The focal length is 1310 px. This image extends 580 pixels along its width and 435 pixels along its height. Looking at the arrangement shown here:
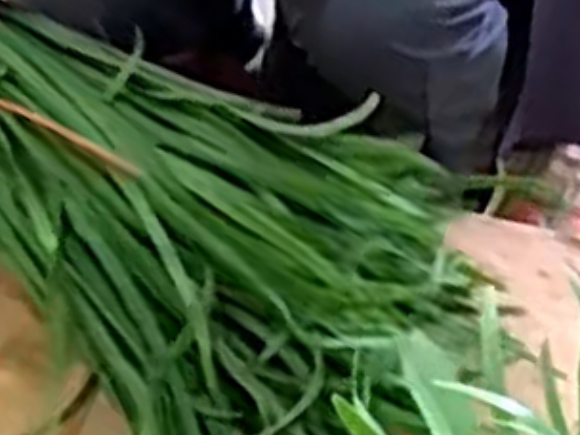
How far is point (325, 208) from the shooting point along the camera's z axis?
0.69 meters

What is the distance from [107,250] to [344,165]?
13.6cm

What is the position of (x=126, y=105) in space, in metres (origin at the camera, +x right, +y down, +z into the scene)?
(-0.085, -0.058, 0.687)

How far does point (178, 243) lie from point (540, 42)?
1.299ft

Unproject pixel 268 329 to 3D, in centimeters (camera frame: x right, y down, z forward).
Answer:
(-1.0, 5.3, 62.9)

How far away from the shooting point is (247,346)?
2.061 feet

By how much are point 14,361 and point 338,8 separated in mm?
260

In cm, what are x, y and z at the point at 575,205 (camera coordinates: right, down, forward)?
(26.1, -1.1, 119.1)

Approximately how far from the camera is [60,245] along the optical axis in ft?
2.10

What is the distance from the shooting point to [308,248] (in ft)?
2.13

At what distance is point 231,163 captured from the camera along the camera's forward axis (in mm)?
675

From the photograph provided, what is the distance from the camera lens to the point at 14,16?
0.74 meters

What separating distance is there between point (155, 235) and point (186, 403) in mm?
81

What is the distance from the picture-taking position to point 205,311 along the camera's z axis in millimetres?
624

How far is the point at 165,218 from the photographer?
628mm

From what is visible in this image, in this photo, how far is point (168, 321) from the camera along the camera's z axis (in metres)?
0.63
